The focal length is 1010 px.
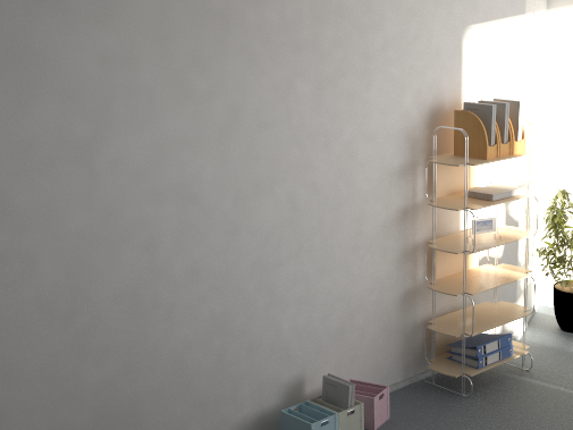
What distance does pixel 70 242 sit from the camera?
4460mm

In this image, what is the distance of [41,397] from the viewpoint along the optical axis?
4.48 meters

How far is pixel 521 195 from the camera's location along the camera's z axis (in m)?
5.83

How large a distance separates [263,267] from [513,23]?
2296 millimetres

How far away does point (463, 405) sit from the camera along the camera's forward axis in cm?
566

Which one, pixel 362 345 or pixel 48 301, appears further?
pixel 362 345

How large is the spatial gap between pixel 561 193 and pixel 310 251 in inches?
79.2

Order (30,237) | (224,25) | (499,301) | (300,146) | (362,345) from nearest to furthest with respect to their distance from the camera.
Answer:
1. (30,237)
2. (224,25)
3. (300,146)
4. (362,345)
5. (499,301)

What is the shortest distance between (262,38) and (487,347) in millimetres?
2277

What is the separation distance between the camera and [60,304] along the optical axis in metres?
4.47

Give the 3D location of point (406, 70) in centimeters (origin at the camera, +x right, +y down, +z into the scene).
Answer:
(67, -80, 561)

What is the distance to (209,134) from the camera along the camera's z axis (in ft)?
15.9

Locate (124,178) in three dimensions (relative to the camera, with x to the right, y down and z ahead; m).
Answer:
(-0.71, -0.16, 4.58)

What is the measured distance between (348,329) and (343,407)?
0.52 metres

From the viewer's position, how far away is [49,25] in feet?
14.0

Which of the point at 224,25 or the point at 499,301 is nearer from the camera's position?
the point at 224,25

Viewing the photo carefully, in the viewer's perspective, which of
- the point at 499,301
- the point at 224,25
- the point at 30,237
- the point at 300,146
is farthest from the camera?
the point at 499,301

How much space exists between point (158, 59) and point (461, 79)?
2.06m

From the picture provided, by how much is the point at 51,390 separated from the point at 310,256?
154 centimetres

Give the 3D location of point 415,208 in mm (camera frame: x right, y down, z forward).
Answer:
(752, -41, 5831)

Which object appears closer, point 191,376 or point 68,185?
point 68,185

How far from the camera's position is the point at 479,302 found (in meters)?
6.36

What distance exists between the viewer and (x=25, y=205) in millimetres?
4304
